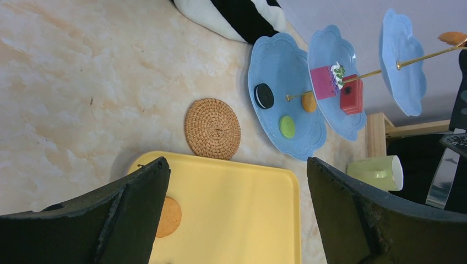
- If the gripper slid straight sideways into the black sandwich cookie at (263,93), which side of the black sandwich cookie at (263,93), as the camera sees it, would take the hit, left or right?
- left
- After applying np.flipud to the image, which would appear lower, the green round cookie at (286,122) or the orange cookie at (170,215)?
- the green round cookie
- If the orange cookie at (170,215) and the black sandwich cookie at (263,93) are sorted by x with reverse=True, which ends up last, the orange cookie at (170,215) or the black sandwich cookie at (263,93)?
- the orange cookie
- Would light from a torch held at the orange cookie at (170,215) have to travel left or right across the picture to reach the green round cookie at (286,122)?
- right
